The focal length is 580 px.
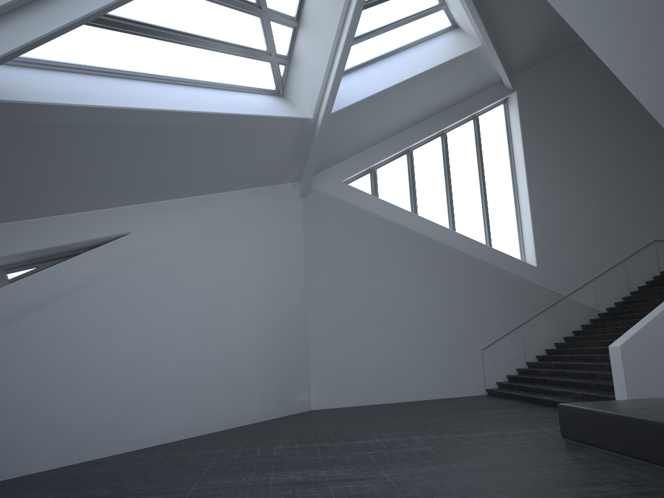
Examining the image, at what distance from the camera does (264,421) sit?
12.5m

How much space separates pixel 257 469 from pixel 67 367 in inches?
131

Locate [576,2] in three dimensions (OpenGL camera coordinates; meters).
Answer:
(4.48, 4.52, -10.55)

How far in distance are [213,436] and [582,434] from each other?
6.46m

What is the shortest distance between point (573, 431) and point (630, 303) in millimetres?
12292

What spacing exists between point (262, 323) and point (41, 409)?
5722 millimetres

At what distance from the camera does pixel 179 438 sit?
10305 millimetres

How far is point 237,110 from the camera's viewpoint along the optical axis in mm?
11334

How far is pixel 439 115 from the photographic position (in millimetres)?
17672

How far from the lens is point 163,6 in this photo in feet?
31.1

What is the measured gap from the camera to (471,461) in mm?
7042

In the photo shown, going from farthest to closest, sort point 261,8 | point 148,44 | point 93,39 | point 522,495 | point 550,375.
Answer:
1. point 550,375
2. point 261,8
3. point 148,44
4. point 93,39
5. point 522,495

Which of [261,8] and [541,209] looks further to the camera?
[541,209]

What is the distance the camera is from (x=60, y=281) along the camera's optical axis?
8.59 meters

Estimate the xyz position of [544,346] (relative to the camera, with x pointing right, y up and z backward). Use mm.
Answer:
(6442, -2960, -17442)

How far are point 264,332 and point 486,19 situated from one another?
33.2 feet

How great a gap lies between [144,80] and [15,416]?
5788 mm

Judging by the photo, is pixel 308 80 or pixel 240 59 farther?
pixel 308 80

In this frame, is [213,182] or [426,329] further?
[426,329]

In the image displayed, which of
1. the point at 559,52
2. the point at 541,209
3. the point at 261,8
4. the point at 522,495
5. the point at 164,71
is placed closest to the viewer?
the point at 522,495

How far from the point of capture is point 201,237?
11.6 metres

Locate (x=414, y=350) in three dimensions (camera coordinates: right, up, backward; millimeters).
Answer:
(2265, -2802, -15877)

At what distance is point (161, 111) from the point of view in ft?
30.7
